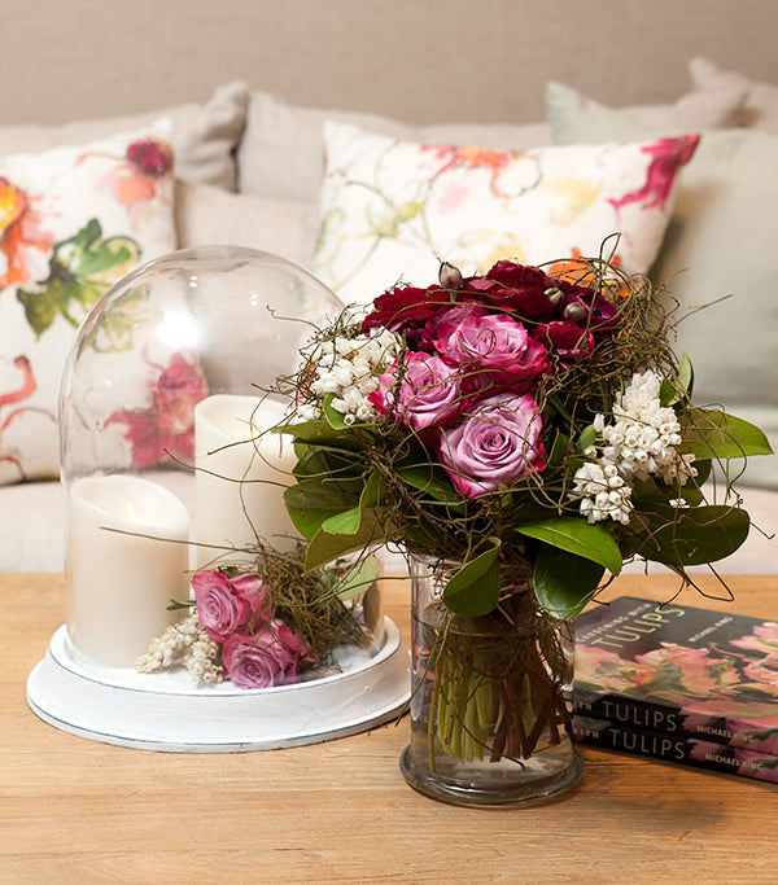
Is the glass cloche dome's width bigger than 40 cm? Nope.
What gripper opening do I need for the glass vase in centimetres? About 9.5 cm.
Whats the length of the white wooden base
(in centimetres) About 24.7 cm.
how long the white pillar candle @ (123, 565) is in centimetres? About 12.7 cm.
Give the depth of the white pillar candle @ (123, 565) relative to the camera. (in centimetres) About 107.6 cm.
Length of the glass cloche dome in centimetres? About 30.5 cm.
Not the length, the width: how wide is the white pillar candle @ (123, 565) in centimetres? About 7.9 cm.
